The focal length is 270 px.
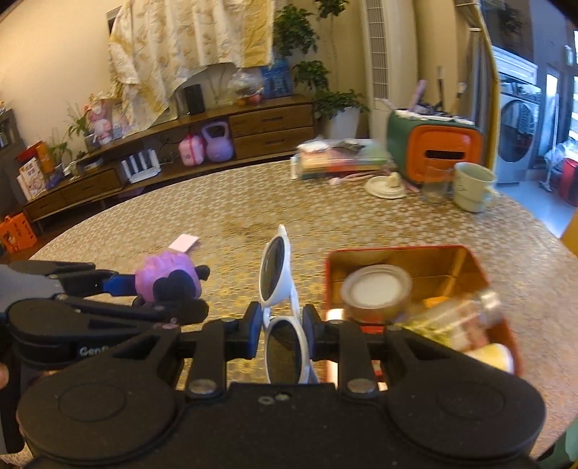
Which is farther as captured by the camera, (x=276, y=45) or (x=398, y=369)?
(x=276, y=45)

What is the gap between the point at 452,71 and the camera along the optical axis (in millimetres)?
1066

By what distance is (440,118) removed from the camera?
0.419 m

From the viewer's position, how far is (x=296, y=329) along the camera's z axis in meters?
0.106

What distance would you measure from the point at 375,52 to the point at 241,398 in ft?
5.909

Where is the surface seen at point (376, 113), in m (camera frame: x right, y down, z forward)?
(0.599, -0.864, 1.515)

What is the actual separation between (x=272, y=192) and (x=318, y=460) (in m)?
0.549

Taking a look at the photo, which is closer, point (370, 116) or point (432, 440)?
point (432, 440)

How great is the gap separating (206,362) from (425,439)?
0.057 metres

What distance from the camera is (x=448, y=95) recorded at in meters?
1.179

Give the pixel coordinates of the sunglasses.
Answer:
[278, 296]

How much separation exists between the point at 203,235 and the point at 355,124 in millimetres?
1495

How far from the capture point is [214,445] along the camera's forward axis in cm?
3.9

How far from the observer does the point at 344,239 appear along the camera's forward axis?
0.413m

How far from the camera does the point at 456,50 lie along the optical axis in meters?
0.953

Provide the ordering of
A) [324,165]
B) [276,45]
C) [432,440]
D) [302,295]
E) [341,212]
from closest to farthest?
1. [432,440]
2. [302,295]
3. [341,212]
4. [324,165]
5. [276,45]

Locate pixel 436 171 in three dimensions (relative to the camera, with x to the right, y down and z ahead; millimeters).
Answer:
(274, -134, 413)

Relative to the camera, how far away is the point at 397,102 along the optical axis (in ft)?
4.567
